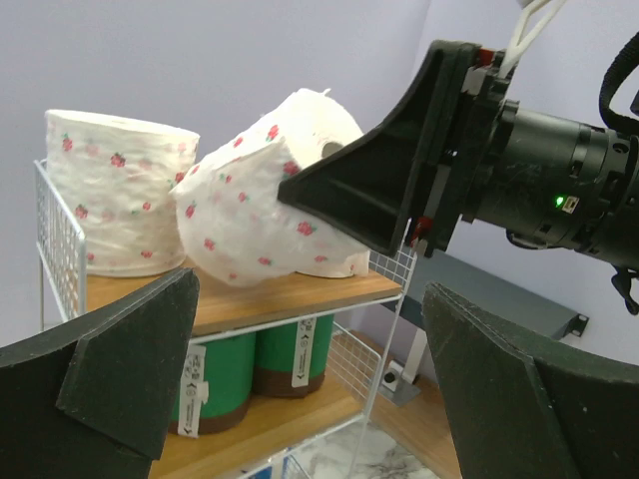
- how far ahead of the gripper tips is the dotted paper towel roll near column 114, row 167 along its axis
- 14.1 centimeters.
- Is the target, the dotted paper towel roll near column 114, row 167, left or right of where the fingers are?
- Left.
